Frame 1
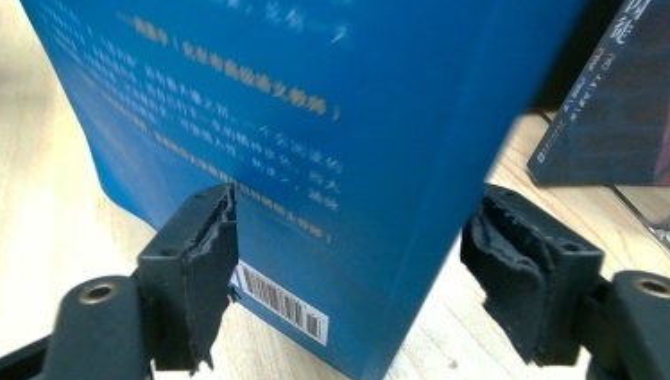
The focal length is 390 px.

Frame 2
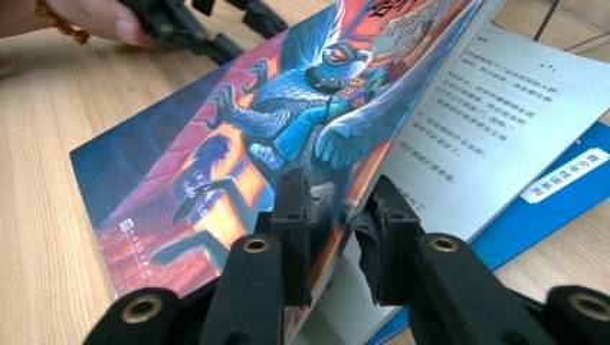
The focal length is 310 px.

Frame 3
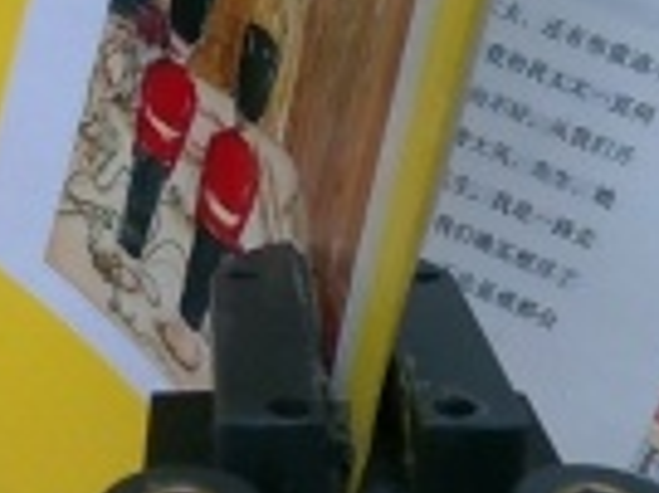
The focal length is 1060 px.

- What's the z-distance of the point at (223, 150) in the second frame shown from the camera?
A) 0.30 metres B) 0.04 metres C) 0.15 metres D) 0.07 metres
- C
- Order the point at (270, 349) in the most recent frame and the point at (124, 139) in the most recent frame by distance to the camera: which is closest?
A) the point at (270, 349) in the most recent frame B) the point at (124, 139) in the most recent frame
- A
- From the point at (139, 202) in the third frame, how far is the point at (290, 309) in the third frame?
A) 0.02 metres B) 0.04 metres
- B
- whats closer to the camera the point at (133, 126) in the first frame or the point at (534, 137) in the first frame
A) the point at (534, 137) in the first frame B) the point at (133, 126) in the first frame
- B
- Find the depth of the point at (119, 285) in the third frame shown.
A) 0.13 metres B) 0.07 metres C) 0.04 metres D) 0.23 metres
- A
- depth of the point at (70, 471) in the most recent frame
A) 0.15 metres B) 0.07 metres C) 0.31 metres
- A
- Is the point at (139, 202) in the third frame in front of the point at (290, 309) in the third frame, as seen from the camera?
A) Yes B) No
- B
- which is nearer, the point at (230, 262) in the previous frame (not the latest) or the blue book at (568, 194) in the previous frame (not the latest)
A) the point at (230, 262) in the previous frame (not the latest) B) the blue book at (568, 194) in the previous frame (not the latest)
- A
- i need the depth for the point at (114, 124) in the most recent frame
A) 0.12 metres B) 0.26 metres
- A
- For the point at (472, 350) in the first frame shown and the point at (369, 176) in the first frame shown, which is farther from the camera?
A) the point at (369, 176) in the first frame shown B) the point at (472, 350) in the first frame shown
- B
